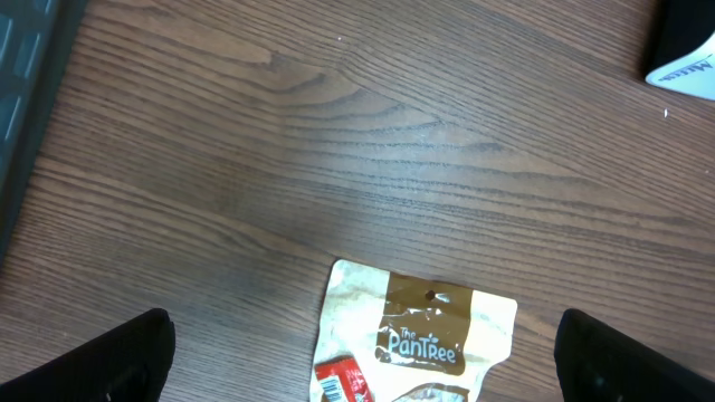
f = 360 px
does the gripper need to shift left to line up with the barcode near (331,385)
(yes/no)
yes
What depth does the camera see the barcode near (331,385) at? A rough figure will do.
roughly 26 cm
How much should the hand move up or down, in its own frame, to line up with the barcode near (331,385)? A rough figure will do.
down by 16 cm
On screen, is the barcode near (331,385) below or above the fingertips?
below
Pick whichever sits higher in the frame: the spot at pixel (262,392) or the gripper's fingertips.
the gripper's fingertips
